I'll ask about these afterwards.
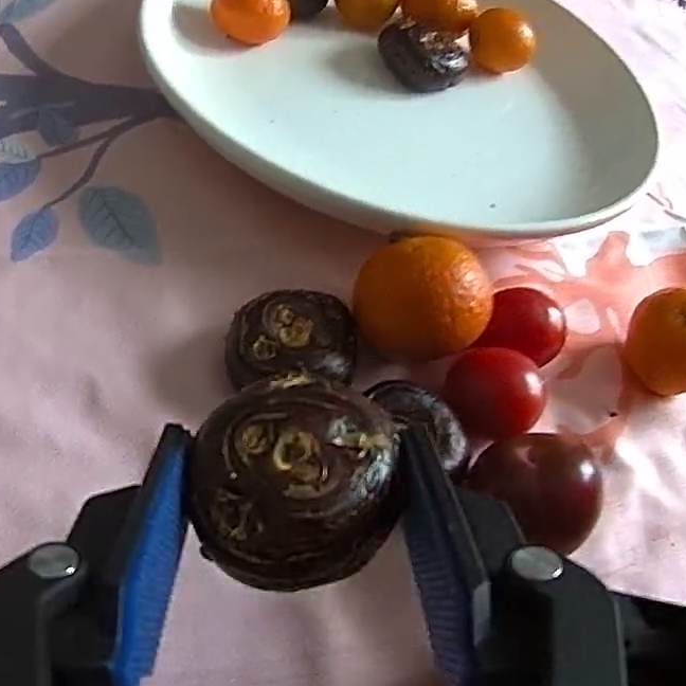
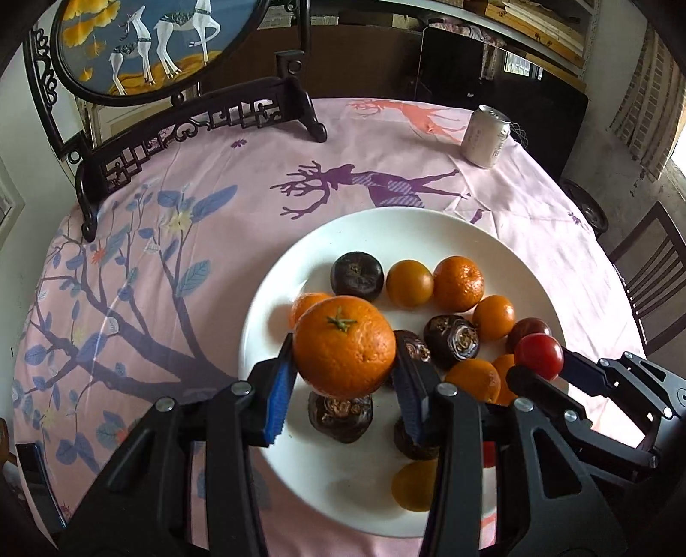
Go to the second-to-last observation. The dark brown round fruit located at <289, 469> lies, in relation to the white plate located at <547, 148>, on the left side of it in the image.
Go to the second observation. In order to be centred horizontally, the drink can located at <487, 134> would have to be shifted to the left.
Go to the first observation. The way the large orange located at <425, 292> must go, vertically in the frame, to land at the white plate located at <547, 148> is up.
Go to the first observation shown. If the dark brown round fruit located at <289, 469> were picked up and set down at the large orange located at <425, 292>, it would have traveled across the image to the right.
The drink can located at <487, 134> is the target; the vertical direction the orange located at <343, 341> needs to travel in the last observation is up.
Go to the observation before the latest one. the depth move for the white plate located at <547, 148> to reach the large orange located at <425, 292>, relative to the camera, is closer
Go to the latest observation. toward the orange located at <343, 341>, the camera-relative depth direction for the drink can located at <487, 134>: closer
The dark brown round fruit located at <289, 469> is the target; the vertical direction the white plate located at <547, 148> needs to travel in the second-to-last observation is down.
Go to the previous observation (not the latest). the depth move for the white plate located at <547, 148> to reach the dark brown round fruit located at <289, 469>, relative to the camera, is closer
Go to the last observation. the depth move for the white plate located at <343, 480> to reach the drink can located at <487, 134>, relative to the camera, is farther
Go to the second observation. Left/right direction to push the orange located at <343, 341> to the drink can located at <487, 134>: right.
